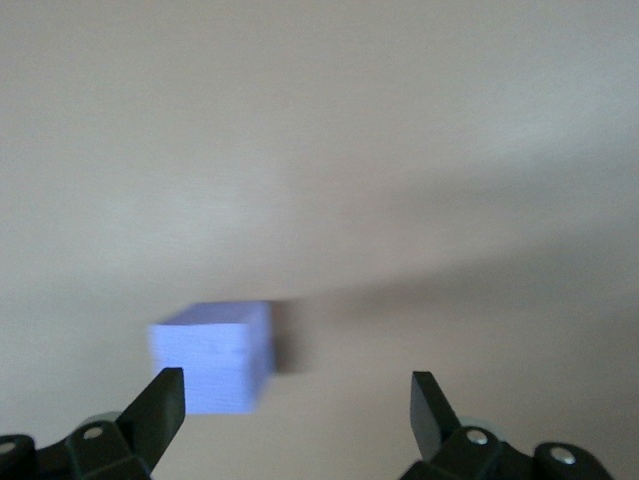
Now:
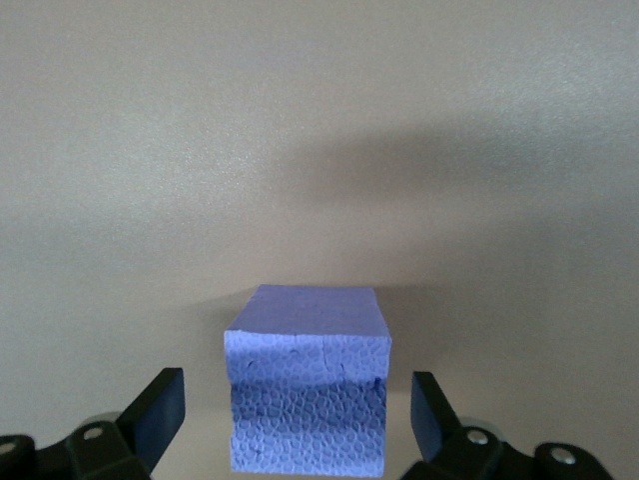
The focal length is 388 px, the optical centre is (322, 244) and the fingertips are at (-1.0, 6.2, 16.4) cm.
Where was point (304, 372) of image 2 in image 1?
[196, 348]
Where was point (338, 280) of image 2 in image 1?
[243, 296]
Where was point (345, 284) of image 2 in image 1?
[251, 299]
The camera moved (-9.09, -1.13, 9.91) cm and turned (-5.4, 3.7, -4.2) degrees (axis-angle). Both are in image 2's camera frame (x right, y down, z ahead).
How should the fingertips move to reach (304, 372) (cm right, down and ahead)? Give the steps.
In image 1: (196, 348)
Lens distortion: small
Corrected for the turn = (196, 348) rotated by (5.4, -3.7, 4.2) degrees = (164, 301)
Shift in x = 164 - 304 = -140 px
Pixels from centre = 164 - 322 = -158 px
Depth = (focal length * move right - pixels from centre * move ahead) / shift = (388 * (-9.09) - (-158) * 9.91) / (-140) = (-3526.92 - (-1565.78)) / (-140) = -1961.14 / (-140) = 14.0 cm
Right of the camera = (x - centre x) * depth / focal length = (304 - 322) * 14.0 / 388 = -0.6 cm
Down from the camera = (y - centre y) * depth / focal length = (372 - 244) * 14.0 / 388 = 4.6 cm
From the fingertips = (right, down, depth) - fingertips = (-0.6, 4.6, 14.0) - (-1.0, 6.2, 16.4) = (0.4, -1.6, -2.4) cm
Would closing now pinch that exact spot? maybe
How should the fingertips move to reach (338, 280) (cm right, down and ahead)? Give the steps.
In image 1: (243, 296)
Lens distortion: small
Corrected for the turn = (243, 296) rotated by (5.4, -3.7, 4.2) degrees = (215, 253)
Shift in x = 215 - 338 = -123 px
Pixels from centre = 215 - 322 = -107 px
Depth = (focal length * move right - pixels from centre * move ahead) / shift = (388 * (-9.09) - (-107) * 9.91) / (-123) = (-3526.92 - (-1060.37)) / (-123) = -2466.55 / (-123) = 20.1 cm
Right of the camera = (x - centre x) * depth / focal length = (338 - 322) * 20.1 / 388 = 0.8 cm
Down from the camera = (y - centre y) * depth / focal length = (280 - 244) * 20.1 / 388 = 1.9 cm
From the fingertips = (right, down, depth) - fingertips = (0.8, 1.9, 20.1) - (-1.0, 6.2, 16.4) = (1.8, -4.3, 3.7) cm
Would closing now pinch that exact spot? no
